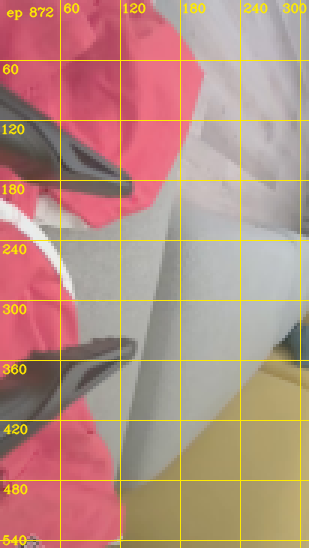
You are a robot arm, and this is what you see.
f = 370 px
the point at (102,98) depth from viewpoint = 0.248 metres
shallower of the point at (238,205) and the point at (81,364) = the point at (81,364)
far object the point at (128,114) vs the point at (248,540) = the point at (248,540)
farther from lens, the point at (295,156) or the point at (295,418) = the point at (295,156)
